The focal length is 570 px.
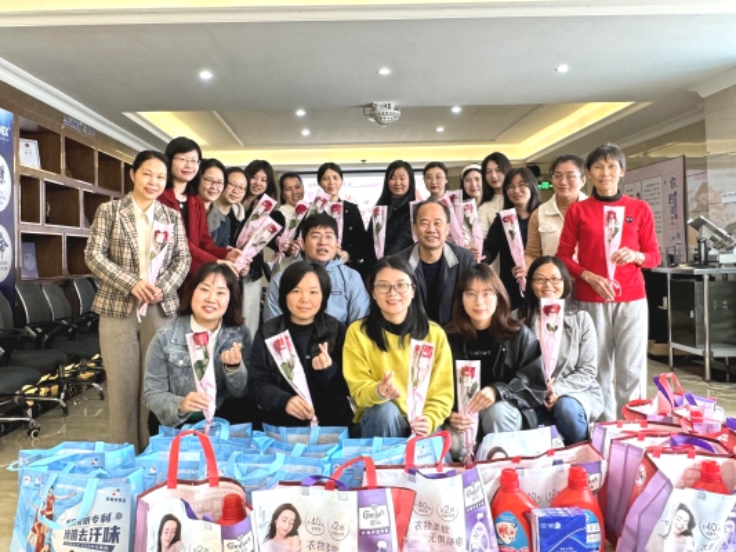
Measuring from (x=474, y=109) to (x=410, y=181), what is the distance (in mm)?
4409

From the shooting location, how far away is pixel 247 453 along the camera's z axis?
5.36ft

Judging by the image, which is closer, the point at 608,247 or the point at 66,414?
the point at 608,247

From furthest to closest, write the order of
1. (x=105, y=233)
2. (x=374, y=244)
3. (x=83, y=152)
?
(x=83, y=152)
(x=374, y=244)
(x=105, y=233)

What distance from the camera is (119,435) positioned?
2.56 m

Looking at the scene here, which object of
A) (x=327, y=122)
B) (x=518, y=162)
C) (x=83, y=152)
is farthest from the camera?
(x=518, y=162)

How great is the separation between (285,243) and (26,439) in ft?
6.99

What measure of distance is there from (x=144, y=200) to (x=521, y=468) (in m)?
1.96

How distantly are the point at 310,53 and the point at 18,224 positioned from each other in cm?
283

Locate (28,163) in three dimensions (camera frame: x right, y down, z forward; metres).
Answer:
(-3.01, -1.00, 5.06)

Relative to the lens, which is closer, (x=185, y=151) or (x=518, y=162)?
(x=185, y=151)

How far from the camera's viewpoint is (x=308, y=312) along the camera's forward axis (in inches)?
85.0

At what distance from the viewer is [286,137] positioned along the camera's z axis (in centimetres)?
896

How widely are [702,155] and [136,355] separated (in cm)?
669

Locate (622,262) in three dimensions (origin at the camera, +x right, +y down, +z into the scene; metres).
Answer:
(1.17, -0.06, 2.63)

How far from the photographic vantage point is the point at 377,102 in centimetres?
593

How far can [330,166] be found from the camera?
373 cm

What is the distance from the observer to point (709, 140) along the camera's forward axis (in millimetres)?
5868

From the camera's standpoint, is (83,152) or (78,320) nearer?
(78,320)

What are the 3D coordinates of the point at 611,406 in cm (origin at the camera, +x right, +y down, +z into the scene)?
(113, 61, 266)

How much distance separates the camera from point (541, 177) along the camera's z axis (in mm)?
10214

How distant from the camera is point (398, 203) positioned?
356 cm

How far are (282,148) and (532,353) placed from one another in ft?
27.1
